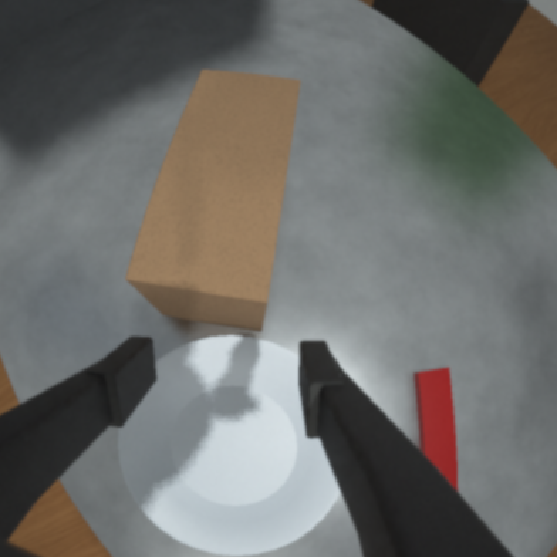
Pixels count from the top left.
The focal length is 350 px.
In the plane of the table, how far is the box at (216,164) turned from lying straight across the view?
around 82°
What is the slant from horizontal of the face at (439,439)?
around 0°
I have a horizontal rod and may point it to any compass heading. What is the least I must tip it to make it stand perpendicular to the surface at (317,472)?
around 61°
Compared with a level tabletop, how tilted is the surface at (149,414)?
around 30°
